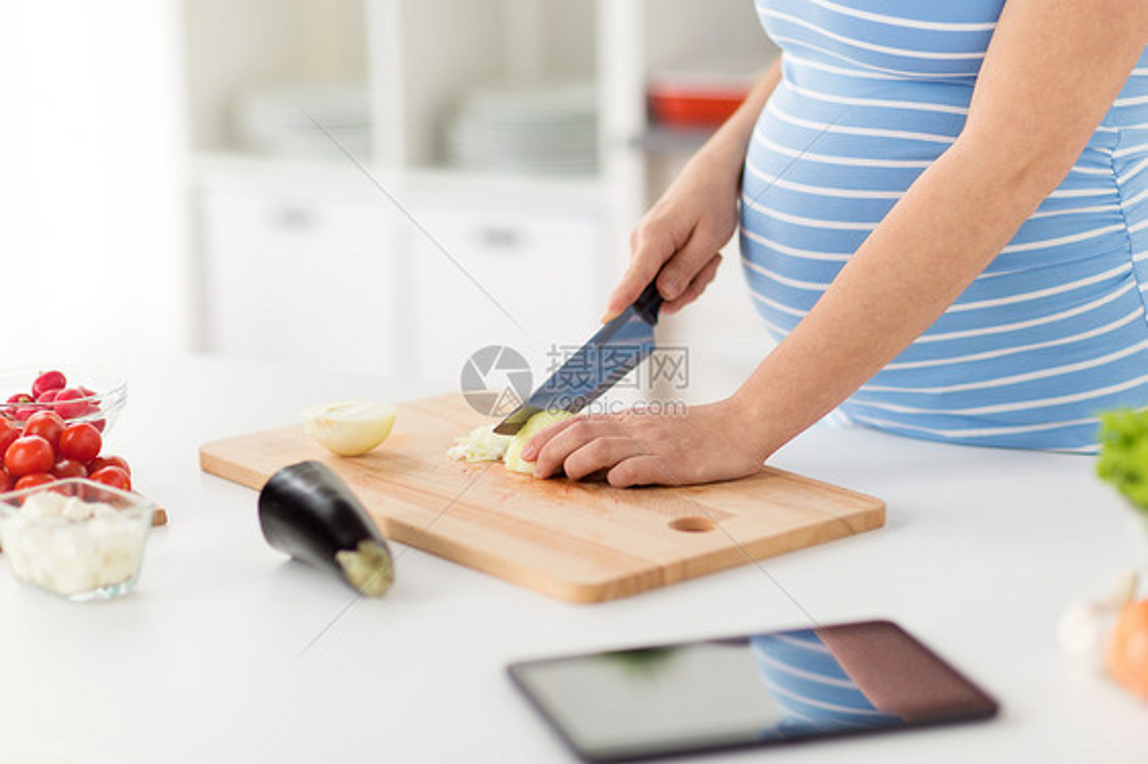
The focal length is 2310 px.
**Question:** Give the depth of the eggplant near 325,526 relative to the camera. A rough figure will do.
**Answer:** 141 cm

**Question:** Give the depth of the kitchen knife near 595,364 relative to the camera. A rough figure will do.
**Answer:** 166 cm

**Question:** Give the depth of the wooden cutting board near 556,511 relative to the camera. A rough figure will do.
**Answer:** 151 cm

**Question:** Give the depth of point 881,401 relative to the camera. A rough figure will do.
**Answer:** 176 cm

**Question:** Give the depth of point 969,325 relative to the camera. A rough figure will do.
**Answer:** 172 cm

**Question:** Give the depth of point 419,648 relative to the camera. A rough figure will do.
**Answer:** 133 cm

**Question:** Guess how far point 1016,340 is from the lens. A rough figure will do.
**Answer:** 171 cm

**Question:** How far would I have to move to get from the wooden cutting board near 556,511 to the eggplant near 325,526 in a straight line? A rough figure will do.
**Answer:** 17 cm

